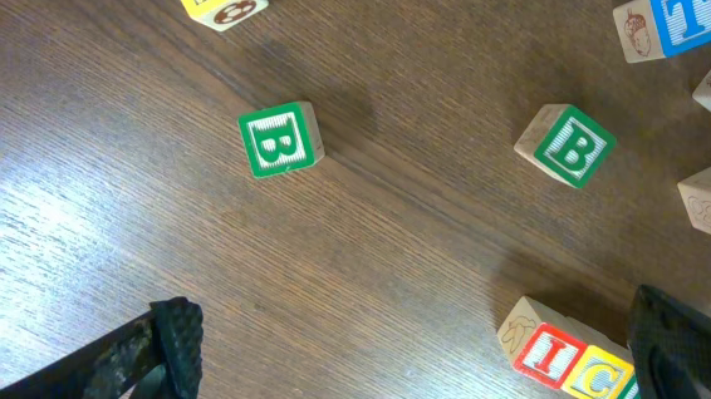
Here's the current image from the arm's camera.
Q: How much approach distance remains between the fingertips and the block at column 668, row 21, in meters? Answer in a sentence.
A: The axial distance from the jaws to the block at column 668, row 21 is 0.126 meters.
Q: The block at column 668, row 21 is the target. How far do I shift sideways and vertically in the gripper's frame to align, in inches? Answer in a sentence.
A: The sideways and vertical offset from the gripper's axis to the block at column 668, row 21 is 4.8 inches to the right and 2.1 inches up.
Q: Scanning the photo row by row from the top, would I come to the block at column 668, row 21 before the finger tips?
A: Yes.
